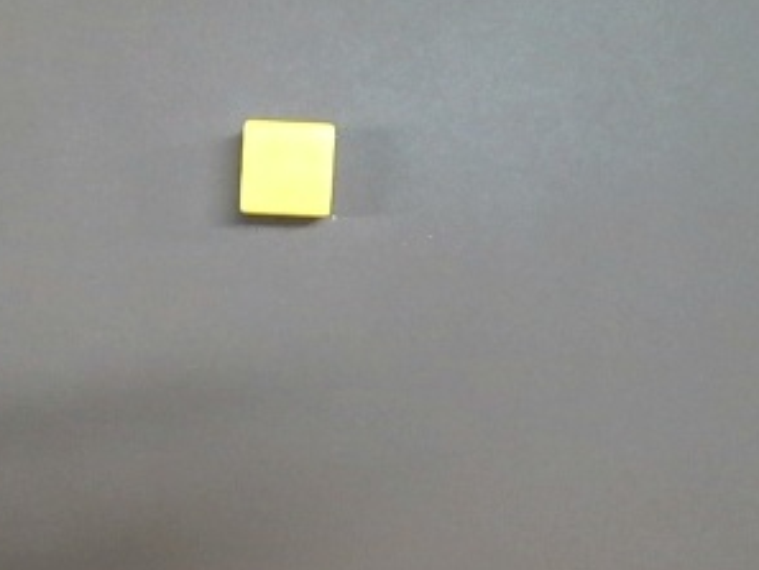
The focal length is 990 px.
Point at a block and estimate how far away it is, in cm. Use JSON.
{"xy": [284, 172], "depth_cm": 54.4}
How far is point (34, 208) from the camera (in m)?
0.60
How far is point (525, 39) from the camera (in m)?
0.57
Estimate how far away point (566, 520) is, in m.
0.63
